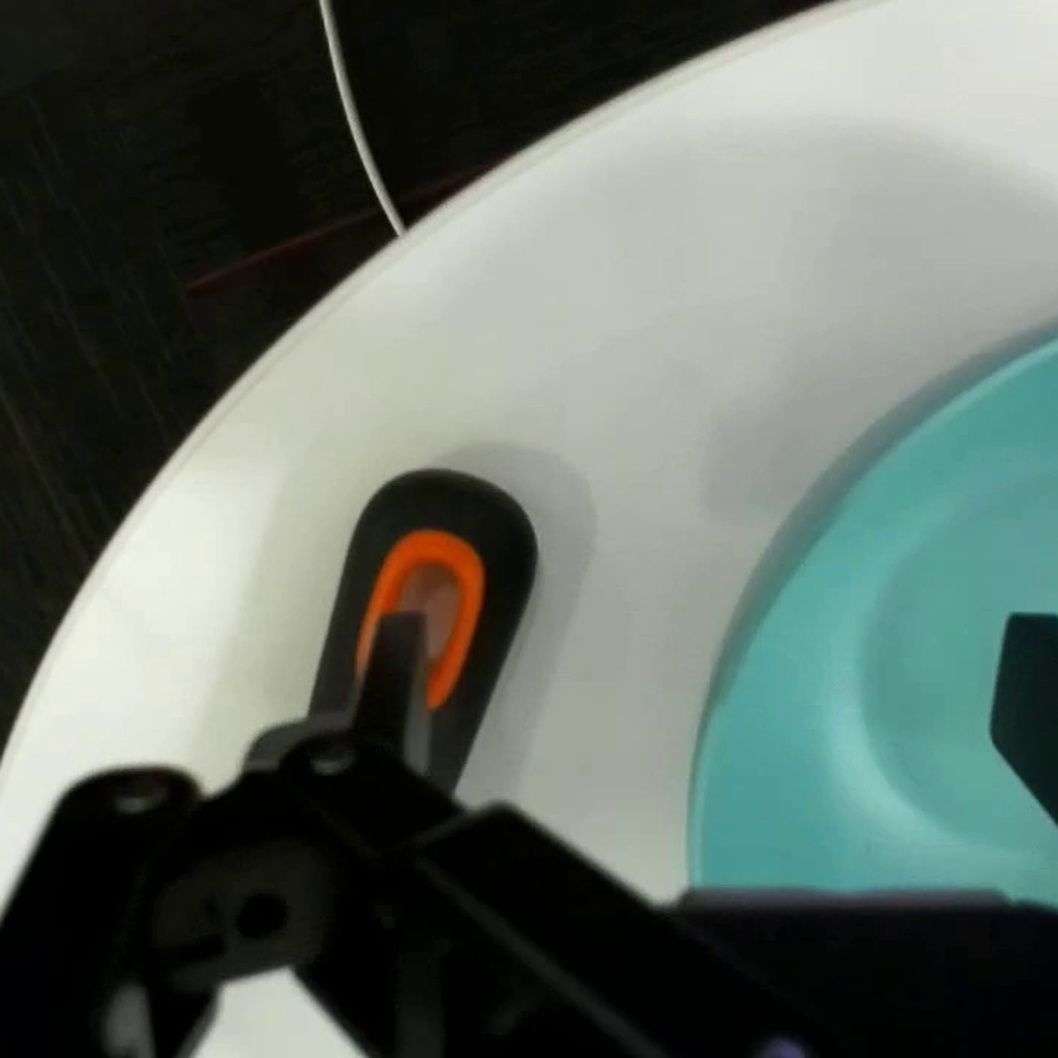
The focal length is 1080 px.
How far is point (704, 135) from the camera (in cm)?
20.8
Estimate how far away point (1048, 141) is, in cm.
20.6
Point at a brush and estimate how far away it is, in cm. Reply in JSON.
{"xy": [498, 617], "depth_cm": 21.2}
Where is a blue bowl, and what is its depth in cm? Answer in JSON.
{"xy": [1055, 529], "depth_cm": 22.9}
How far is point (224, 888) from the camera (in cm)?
11.1
